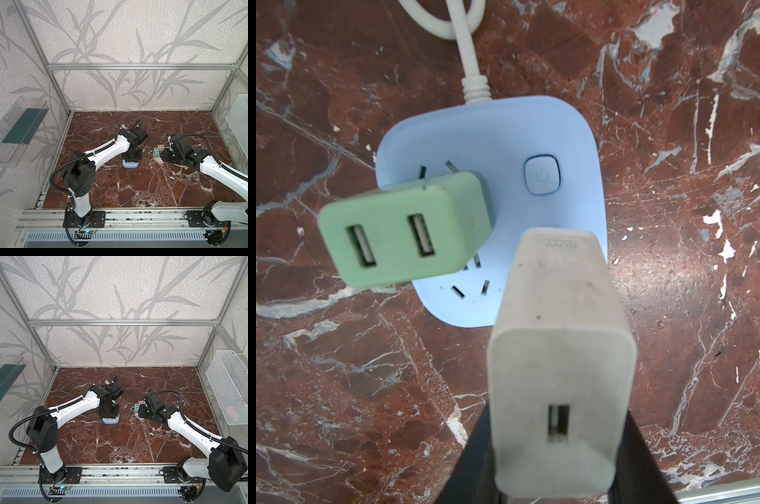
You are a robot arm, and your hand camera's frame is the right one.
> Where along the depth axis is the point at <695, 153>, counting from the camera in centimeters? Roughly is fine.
About 14 centimeters.
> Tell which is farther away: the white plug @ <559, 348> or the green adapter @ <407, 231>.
The green adapter.
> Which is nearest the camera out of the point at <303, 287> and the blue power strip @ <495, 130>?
The blue power strip @ <495, 130>.
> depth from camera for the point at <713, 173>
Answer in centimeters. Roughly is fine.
About 14 centimeters.
